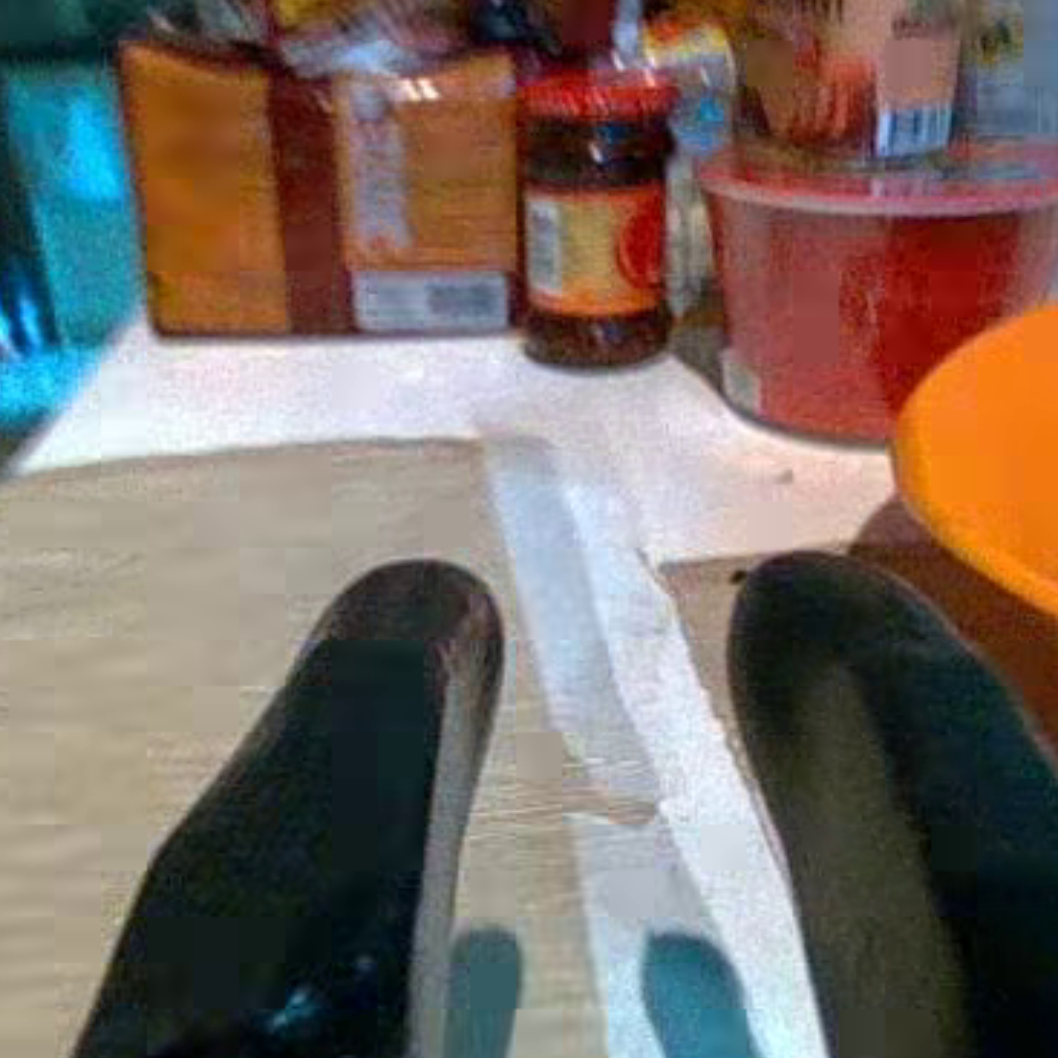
Sweeping the dark jar at pixel (595, 128) away from the brown package at pixel (307, 206) means moving it which way in the image, right or left?
A. right
B. left
A
If someone who confuses left with right were asked to point at the object on the left here, which would they point at, the brown package at pixel (307, 206) or the dark jar at pixel (595, 128)?
A. the brown package
B. the dark jar
B
